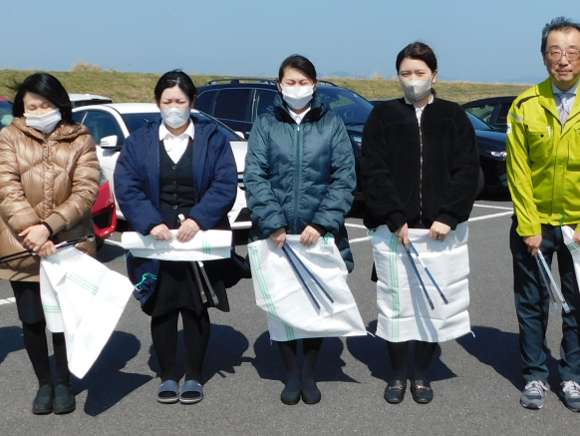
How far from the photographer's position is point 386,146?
15.0 feet

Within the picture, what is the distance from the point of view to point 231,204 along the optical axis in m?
4.79

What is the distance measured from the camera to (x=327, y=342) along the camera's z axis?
5873mm

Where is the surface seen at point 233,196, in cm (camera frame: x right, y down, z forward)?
(-30, -12, 469)

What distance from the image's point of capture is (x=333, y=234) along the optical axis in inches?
186

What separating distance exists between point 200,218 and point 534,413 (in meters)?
1.99

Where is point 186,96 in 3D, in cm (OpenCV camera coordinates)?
(-54, -64, 462)

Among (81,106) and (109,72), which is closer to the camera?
(81,106)

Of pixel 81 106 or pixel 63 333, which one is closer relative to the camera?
pixel 63 333

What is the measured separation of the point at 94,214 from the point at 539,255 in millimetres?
4689

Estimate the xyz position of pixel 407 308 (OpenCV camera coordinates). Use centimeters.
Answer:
(63, 49, 470)

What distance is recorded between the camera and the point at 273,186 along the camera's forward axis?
473 cm

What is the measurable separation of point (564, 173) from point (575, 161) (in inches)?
3.5

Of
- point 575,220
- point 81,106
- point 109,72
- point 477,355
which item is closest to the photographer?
point 575,220

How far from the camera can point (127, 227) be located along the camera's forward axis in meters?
10.2

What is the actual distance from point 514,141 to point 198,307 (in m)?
1.89

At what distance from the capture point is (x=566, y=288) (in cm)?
459

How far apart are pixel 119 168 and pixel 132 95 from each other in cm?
3487

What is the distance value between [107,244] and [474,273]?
13.2ft

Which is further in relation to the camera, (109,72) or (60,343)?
(109,72)

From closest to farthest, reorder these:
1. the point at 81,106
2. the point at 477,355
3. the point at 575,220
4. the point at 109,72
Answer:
1. the point at 575,220
2. the point at 477,355
3. the point at 81,106
4. the point at 109,72

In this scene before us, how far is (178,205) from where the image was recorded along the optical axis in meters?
4.69

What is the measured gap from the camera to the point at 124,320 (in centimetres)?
642
